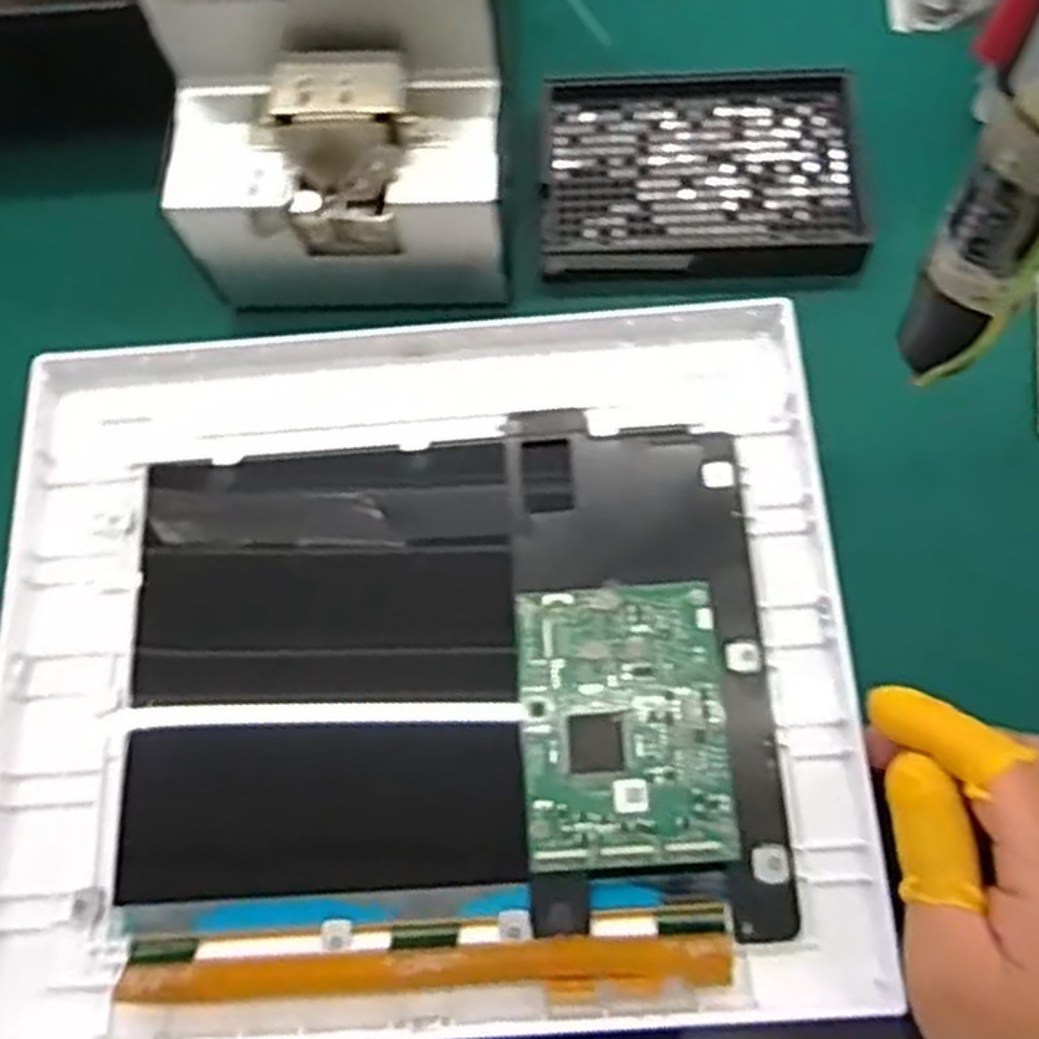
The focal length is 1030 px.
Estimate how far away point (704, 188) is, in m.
0.438
